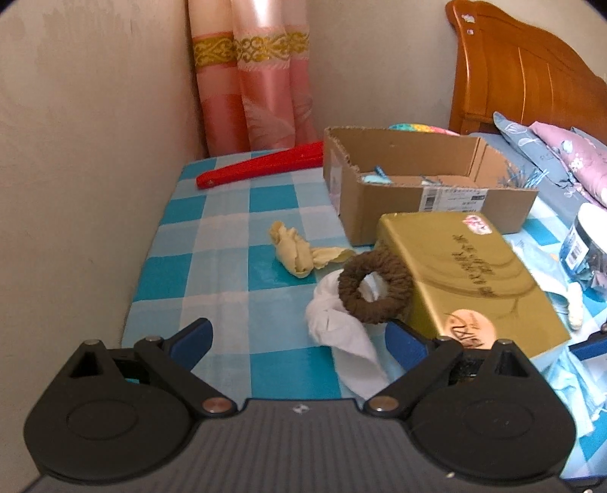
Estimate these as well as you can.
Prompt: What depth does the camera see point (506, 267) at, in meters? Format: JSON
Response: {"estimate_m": 0.149}

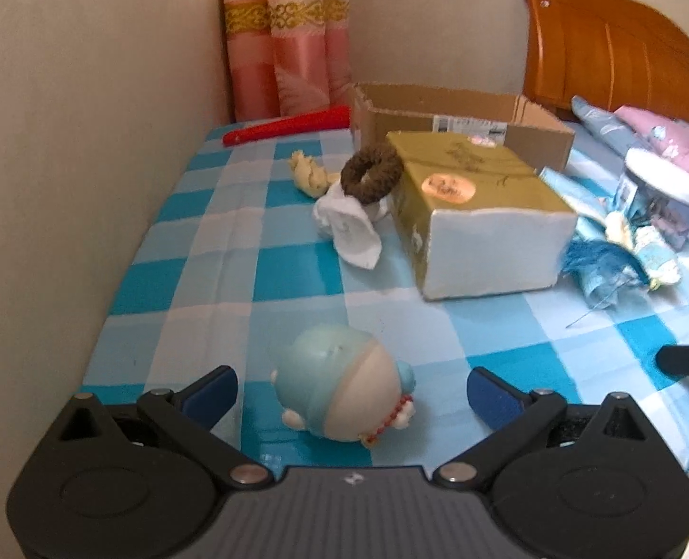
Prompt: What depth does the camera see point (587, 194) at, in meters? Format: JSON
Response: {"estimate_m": 0.260}

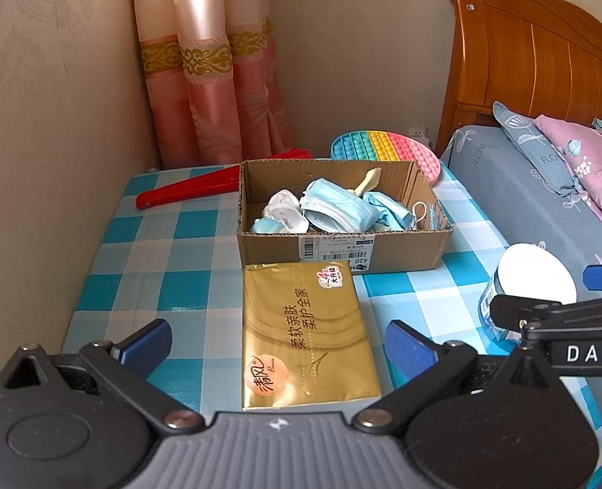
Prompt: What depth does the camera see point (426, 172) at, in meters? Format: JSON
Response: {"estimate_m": 0.518}

